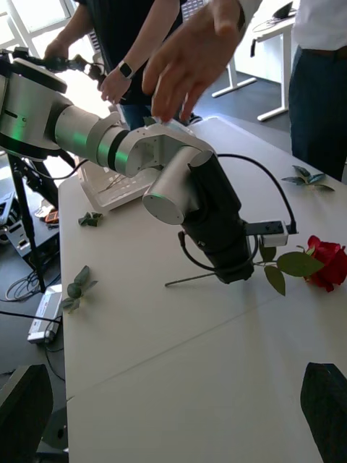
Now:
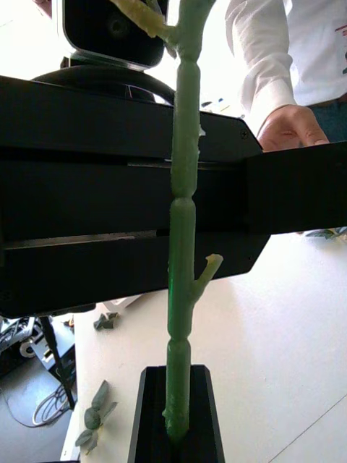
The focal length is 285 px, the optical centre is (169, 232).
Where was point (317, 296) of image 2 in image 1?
hidden
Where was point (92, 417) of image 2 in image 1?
[74, 289]
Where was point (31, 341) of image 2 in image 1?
[5, 229]
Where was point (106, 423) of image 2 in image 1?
[86, 295]
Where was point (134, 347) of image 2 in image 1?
[115, 244]
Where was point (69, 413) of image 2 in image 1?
[40, 295]
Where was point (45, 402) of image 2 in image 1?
[17, 283]
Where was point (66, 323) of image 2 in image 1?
[42, 219]
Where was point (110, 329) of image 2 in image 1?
[94, 227]
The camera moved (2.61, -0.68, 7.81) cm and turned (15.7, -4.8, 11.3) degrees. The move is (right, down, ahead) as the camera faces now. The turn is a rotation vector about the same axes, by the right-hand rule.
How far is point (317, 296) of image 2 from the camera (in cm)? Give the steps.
Same point in image 1: hidden, so can't triangulate
Estimated depth ≈ 52.1 cm
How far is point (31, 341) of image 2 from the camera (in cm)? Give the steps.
Same point in image 1: (5, 229)
Lens distortion: small
Corrected for the turn = (5, 229) rotated by (-15.7, 4.8, -11.3) degrees = (38, 338)
Shift in x = 38 − 31 = 7 px, too small to triangulate
Estimated depth ≈ 215.5 cm
